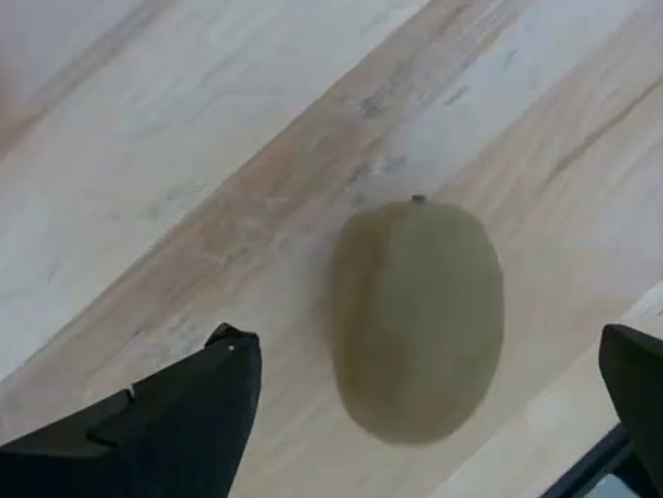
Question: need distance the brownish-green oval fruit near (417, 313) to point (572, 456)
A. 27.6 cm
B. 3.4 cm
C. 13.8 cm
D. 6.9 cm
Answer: C

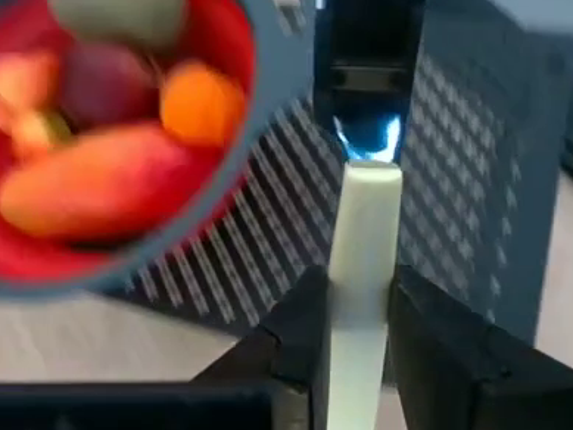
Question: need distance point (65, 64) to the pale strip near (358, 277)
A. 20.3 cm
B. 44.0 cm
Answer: A

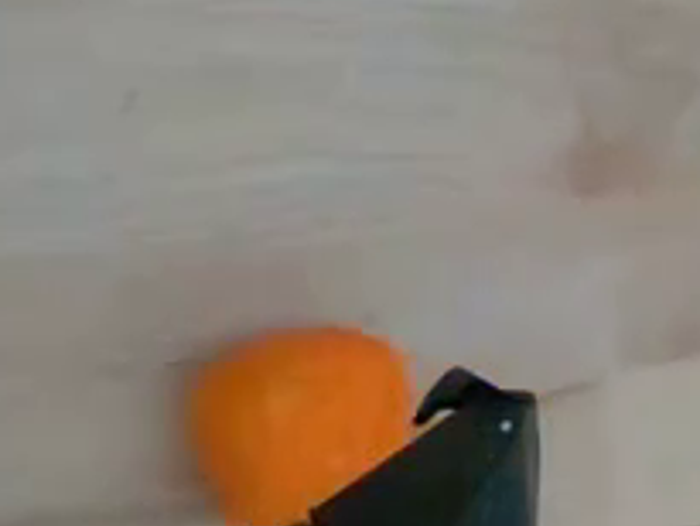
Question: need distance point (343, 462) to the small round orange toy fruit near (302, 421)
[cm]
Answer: 1.2 cm

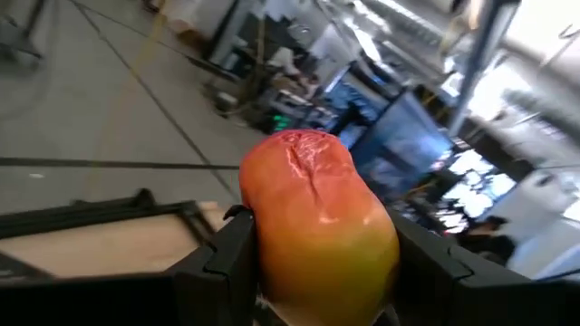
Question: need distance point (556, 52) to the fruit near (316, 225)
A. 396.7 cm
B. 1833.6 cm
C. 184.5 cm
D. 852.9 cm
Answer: A

